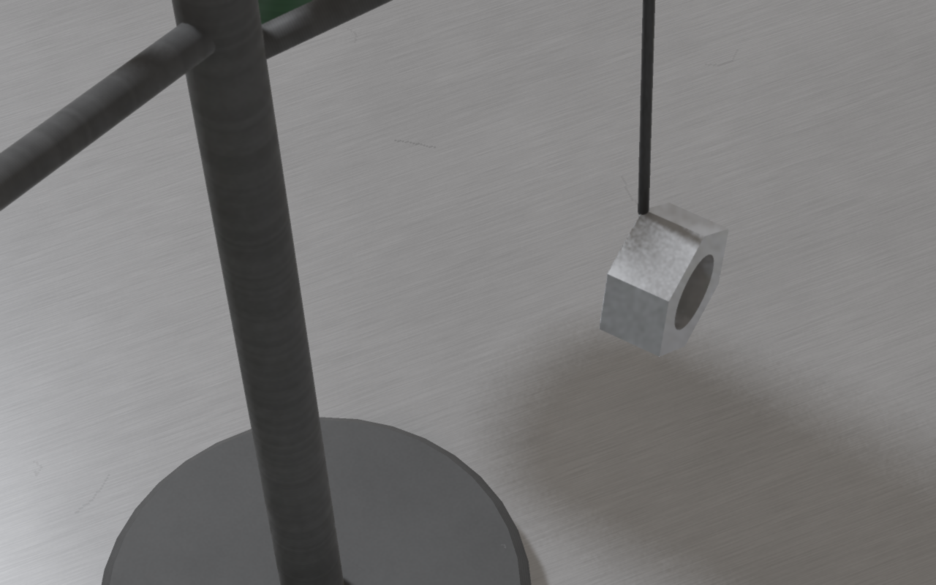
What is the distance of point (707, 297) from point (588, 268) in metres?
0.132

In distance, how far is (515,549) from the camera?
0.714 metres

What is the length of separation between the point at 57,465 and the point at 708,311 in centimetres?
19.5

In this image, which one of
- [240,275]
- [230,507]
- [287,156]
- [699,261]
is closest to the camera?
[240,275]

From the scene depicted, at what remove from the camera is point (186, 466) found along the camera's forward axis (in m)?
0.734

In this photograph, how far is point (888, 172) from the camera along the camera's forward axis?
805 mm

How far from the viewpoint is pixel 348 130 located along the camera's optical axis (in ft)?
2.700

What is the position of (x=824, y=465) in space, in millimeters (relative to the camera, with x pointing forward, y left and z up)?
(743, -101, -49)

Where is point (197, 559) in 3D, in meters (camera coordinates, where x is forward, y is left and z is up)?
(0.716, 0.074, -0.073)

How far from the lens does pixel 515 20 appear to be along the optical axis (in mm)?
848

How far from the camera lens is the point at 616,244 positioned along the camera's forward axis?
0.792 meters

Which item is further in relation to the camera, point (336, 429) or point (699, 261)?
point (336, 429)

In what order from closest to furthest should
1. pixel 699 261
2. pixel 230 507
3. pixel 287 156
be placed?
pixel 699 261, pixel 230 507, pixel 287 156

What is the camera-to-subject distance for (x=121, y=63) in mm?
843

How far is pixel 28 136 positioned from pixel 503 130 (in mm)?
353

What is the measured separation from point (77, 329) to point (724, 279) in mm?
193

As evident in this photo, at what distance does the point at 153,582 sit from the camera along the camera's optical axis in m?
0.712

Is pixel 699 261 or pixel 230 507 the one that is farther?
pixel 230 507

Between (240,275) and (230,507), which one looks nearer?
(240,275)

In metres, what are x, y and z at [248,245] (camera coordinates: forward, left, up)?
(0.572, 0.048, 0.010)

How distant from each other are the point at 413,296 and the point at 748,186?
0.109m

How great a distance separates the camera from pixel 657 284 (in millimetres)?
631

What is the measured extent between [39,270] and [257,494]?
0.116 m
